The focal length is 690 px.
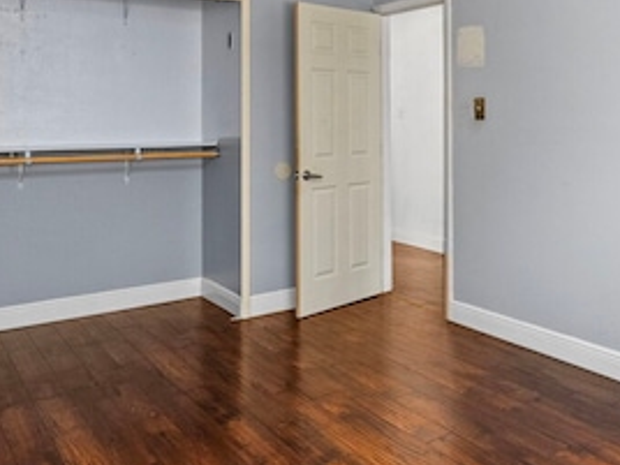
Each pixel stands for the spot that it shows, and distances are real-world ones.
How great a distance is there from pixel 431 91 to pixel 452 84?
8.68ft

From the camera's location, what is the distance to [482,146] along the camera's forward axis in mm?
4094

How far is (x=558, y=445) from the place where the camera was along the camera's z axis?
9.13 feet

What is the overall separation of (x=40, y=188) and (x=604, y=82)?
3.55 m

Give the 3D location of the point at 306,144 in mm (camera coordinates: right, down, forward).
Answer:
(-4, -577, 4497)

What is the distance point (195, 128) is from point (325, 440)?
2860mm

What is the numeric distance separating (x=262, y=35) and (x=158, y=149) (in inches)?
40.6

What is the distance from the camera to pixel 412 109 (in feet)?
23.2

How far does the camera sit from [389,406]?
10.7 feet

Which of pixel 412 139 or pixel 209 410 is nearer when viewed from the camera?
pixel 209 410

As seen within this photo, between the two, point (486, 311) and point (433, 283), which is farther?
point (433, 283)

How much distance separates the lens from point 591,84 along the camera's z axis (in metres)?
3.32

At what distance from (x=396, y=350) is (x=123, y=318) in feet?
6.24

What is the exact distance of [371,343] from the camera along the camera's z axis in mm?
4140

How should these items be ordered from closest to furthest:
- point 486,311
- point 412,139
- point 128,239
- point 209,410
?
point 209,410 < point 486,311 < point 128,239 < point 412,139

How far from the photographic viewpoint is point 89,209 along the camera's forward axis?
4938 millimetres

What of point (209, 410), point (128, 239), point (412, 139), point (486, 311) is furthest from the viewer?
point (412, 139)

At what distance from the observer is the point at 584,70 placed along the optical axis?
3349 millimetres

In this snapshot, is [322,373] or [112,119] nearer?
[322,373]

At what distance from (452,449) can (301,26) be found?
2721mm

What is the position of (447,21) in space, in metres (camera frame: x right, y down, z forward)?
(0.87, -1.33, 4.18)

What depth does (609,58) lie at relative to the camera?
3202 millimetres

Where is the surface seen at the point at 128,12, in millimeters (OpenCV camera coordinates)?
(-1206, -1510, 4831)
